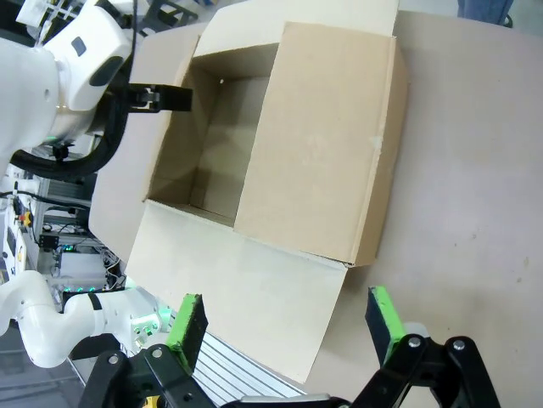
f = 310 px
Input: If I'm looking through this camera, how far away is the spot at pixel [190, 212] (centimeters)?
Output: It's about 41.8 cm away.
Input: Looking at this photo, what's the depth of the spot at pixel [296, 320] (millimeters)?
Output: It's 298 mm away.
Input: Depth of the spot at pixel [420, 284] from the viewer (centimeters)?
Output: 33.3 cm, roughly.
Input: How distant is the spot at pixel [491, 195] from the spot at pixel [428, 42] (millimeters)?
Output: Roughly 226 mm.
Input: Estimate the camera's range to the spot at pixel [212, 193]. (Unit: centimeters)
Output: It's 52.1 cm away.
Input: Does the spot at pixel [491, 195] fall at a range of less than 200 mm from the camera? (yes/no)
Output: No
